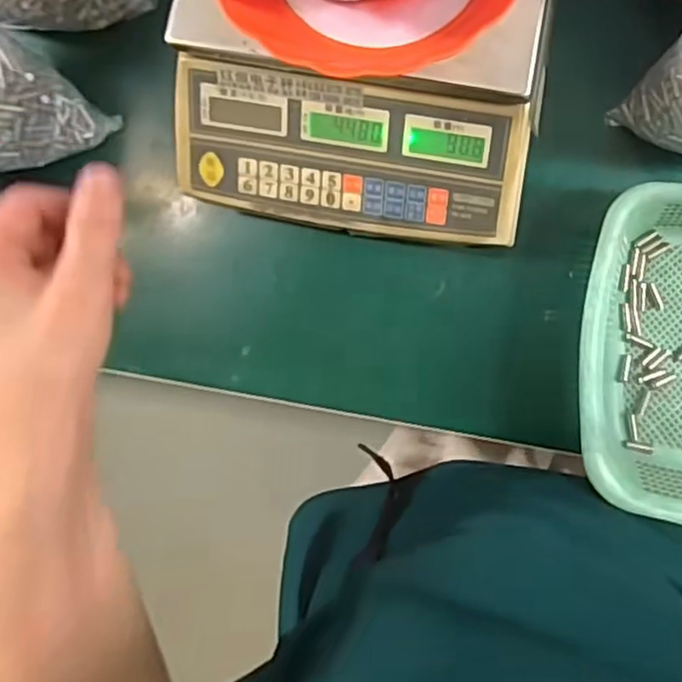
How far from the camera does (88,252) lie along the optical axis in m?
0.298

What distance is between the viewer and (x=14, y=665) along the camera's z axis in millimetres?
315

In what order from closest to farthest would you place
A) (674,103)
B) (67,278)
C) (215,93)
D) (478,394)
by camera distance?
1. (67,278)
2. (674,103)
3. (215,93)
4. (478,394)

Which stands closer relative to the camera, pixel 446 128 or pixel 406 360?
pixel 446 128

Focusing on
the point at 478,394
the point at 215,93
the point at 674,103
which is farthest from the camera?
the point at 478,394

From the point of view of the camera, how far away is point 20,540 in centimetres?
30.2

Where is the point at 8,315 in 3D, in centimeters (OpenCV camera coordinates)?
(-12.0, -1.5, 29.0)

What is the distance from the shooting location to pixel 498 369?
522 mm

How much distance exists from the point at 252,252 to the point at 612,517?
33.3cm

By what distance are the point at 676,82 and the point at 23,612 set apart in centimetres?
44.1

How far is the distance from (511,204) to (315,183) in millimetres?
145

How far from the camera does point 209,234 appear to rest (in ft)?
1.876

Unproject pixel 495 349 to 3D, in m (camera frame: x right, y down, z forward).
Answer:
(0.124, 0.005, 0.522)

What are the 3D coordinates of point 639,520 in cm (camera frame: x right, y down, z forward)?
(18.5, 10.8, 41.0)

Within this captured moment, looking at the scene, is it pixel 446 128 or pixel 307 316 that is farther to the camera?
pixel 307 316

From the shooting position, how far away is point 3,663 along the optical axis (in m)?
0.317

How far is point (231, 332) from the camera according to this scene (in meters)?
0.571

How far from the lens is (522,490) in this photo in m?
0.433

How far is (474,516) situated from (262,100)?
306 mm

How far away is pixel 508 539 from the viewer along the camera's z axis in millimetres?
357

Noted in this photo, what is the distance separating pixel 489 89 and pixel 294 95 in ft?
0.456

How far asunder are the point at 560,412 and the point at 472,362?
7.8cm
